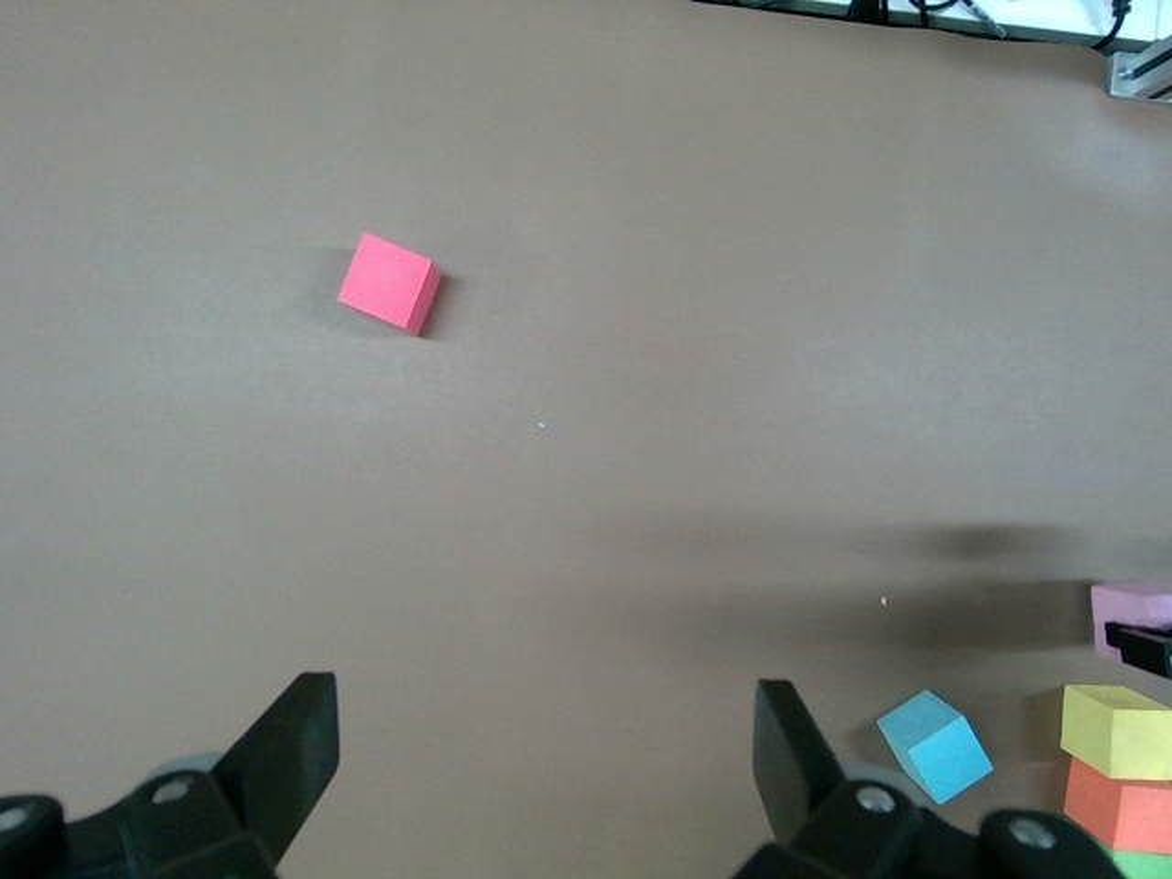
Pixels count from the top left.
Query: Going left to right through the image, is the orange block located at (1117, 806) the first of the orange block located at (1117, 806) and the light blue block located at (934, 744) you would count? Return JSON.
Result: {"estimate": "no"}
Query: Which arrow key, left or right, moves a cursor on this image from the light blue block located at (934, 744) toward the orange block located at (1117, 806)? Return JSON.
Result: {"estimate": "right"}
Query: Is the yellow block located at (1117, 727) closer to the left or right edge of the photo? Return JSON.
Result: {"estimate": "right"}
